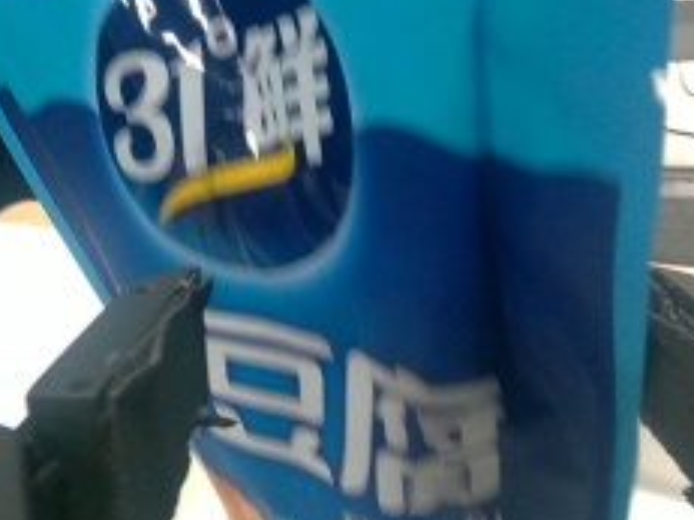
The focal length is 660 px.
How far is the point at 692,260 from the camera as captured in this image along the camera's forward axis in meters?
1.315

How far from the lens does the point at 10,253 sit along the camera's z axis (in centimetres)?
57.8

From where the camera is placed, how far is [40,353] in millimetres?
443

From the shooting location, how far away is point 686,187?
4.983 ft

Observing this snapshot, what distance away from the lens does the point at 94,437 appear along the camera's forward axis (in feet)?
0.224

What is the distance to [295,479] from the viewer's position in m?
0.150

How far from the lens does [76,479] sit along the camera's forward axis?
69 mm

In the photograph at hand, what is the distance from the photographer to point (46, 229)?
59.8 centimetres
